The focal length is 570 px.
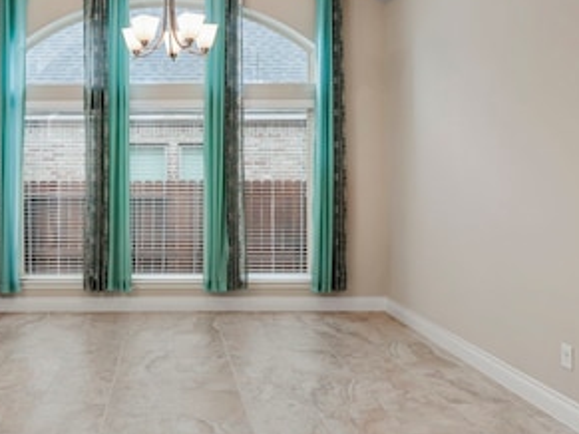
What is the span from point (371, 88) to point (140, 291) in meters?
2.95

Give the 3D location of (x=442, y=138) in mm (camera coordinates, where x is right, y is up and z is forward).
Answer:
(1113, 619, 4693)

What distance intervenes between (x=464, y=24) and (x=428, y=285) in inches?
80.4

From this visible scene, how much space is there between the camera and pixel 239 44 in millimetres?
5292

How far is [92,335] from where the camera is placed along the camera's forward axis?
447 cm

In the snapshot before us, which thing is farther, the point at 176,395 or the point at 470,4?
the point at 470,4

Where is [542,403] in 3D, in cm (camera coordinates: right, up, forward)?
(132, -100, 359)

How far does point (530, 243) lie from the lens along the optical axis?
3684mm

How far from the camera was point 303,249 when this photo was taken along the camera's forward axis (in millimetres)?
5816

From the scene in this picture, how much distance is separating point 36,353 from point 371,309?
317cm

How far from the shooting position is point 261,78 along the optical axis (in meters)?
5.52

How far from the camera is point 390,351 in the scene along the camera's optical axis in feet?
15.0

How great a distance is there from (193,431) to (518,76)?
277 centimetres

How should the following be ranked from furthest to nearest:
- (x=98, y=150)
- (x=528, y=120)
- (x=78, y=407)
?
1. (x=98, y=150)
2. (x=528, y=120)
3. (x=78, y=407)

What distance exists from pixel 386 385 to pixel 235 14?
11.3 ft

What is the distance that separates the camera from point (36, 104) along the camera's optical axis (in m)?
5.01

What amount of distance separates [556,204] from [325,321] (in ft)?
7.93

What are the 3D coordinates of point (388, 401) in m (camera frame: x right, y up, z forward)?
(0.52, -1.05, 3.56)

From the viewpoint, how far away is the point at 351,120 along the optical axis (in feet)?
18.5

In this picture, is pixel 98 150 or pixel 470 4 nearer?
pixel 470 4

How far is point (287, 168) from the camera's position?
225 inches

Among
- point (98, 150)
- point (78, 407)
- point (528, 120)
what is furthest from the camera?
point (98, 150)

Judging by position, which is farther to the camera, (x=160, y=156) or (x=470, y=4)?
(x=160, y=156)
